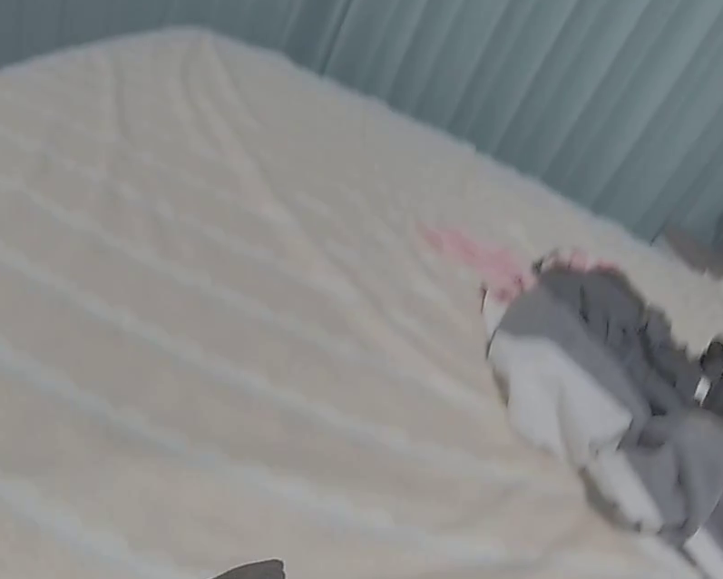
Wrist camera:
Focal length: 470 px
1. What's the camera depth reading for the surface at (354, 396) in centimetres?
38.1
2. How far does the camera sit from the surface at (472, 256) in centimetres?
65.9
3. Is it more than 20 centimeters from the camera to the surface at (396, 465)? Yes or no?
Yes.
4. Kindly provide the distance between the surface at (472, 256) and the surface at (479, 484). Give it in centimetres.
38.2
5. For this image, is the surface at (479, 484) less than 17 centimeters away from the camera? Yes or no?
No.
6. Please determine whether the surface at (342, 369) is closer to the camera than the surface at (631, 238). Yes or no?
Yes.
